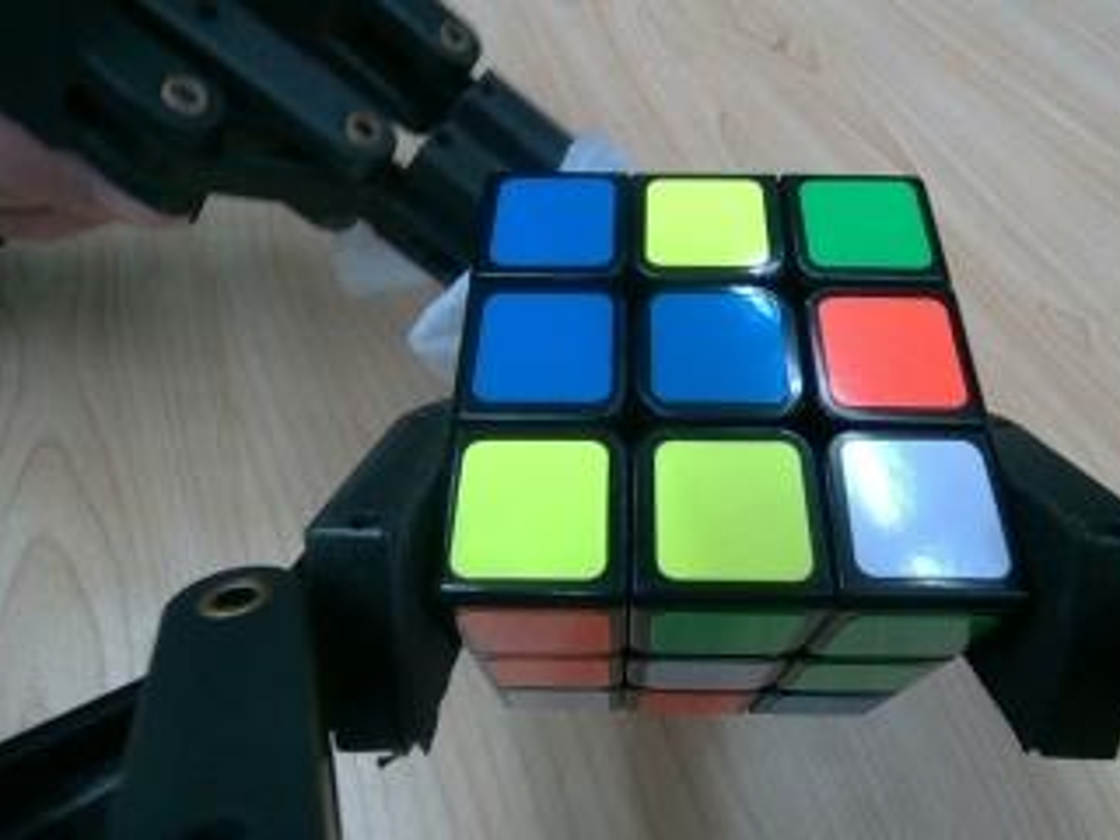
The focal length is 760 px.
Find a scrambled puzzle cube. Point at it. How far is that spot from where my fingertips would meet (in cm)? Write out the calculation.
Where the fingertips would meet: pixel (681, 464), depth ≈ 11.2 cm
Scrambled puzzle cube: pixel (729, 537), depth ≈ 6.4 cm
Forward = object depth - fingertip depth = 6.4 - 11.2 = -4.8 cm
Right of the fingertips ≈ 0.0 cm
Down from the fingertips ≈ 0.3 cm
Straight-line distance = √(forward² + right² + down²) = √((-4.8)² + 0.0² + 0.3²) = 4.8 cm
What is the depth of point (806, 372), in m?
0.07
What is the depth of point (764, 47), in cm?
31.4
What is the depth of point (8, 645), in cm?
15.9
